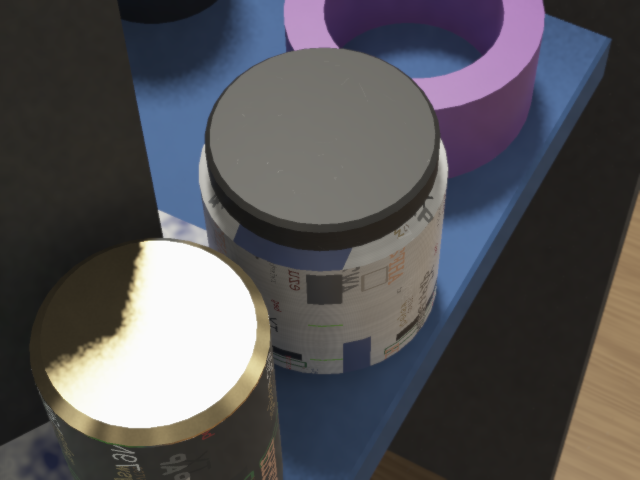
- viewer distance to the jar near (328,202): 18.1 inches
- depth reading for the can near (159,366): 16.2 inches
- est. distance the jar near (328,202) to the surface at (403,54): 7.3 inches
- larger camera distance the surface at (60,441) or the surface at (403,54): the surface at (403,54)
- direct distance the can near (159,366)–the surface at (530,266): 25.6 inches
